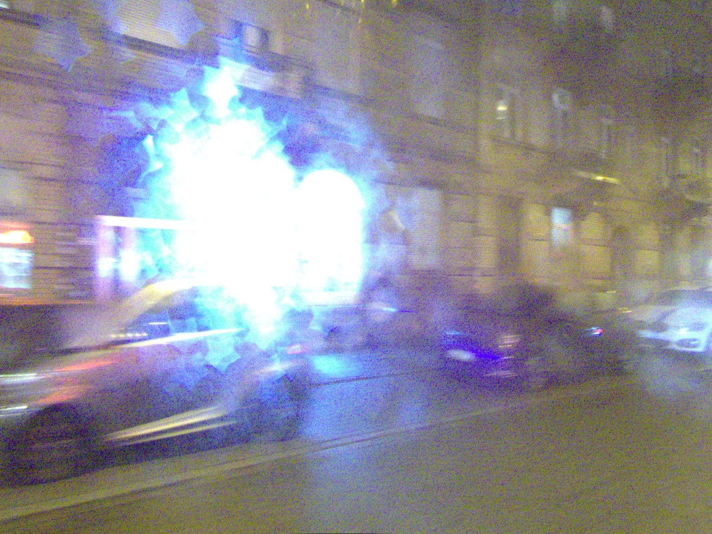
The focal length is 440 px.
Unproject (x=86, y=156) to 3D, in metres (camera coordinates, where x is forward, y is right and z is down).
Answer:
(7.18, -4.49, -1.76)

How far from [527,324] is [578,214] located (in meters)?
9.96

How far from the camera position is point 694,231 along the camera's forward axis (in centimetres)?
1914

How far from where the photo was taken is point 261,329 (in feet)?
13.6

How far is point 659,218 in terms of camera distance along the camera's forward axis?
17.7 m

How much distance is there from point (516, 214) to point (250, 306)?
10910 mm

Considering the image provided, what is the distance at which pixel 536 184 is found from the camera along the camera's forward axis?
1348 centimetres

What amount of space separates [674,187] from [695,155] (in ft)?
14.5

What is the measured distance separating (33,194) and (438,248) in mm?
8824

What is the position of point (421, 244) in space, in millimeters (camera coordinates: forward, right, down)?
(11458, 1697, -546)

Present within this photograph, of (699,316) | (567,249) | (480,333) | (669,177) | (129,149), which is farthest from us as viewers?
(669,177)

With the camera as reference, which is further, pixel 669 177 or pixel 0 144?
pixel 669 177

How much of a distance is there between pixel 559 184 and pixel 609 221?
3.84 meters

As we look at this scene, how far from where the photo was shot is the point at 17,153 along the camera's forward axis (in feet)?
22.4

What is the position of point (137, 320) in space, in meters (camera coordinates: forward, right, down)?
(3.91, -1.98, 0.47)

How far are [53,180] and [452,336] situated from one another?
679 centimetres

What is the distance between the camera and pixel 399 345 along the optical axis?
349 inches

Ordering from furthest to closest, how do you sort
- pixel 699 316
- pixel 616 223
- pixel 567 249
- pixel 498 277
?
1. pixel 616 223
2. pixel 567 249
3. pixel 498 277
4. pixel 699 316

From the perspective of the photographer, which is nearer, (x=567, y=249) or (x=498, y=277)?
(x=498, y=277)

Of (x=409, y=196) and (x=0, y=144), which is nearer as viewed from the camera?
(x=0, y=144)

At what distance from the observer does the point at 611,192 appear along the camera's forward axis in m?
15.5

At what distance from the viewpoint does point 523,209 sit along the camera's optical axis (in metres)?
13.2

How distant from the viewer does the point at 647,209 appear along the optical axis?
16927mm
